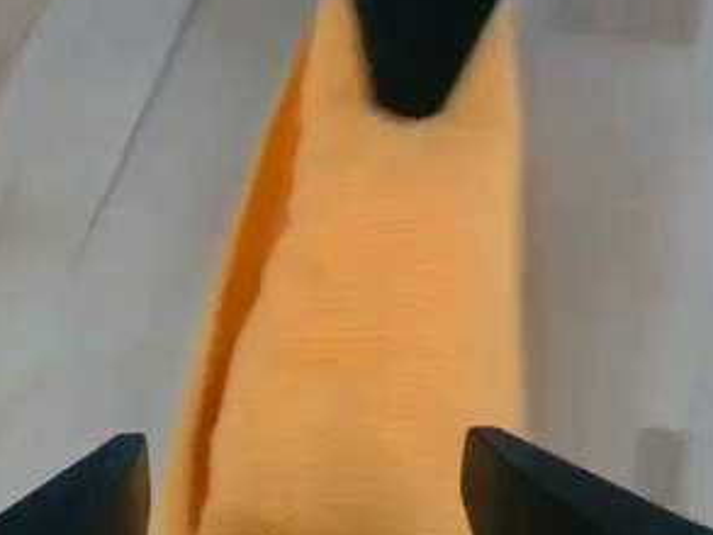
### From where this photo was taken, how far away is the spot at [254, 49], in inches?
8.8in

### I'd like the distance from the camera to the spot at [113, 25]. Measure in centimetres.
22.9cm

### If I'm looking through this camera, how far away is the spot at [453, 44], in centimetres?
19.2cm

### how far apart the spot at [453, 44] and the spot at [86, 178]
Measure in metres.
0.098m

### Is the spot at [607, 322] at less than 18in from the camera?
yep

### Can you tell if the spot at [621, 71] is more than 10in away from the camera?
nope

